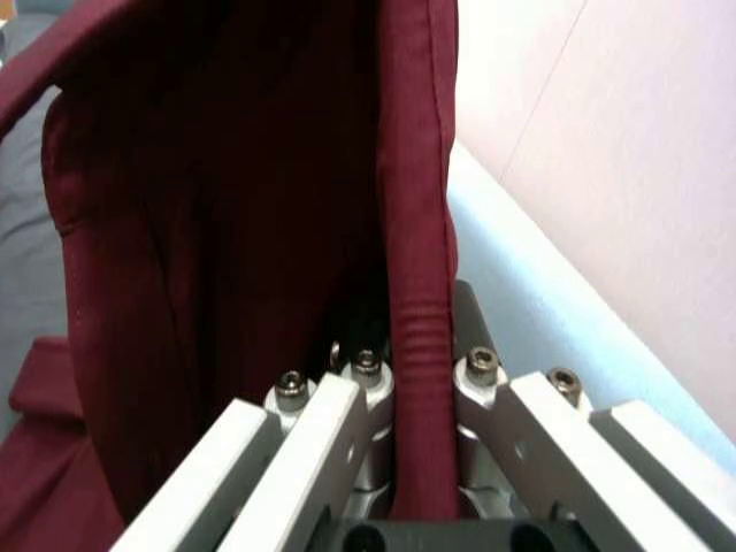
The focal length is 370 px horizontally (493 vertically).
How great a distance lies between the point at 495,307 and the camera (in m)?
0.570

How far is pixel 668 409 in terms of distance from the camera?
0.454 m

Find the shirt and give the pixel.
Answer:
(230,207)

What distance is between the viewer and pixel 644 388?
0.465 metres
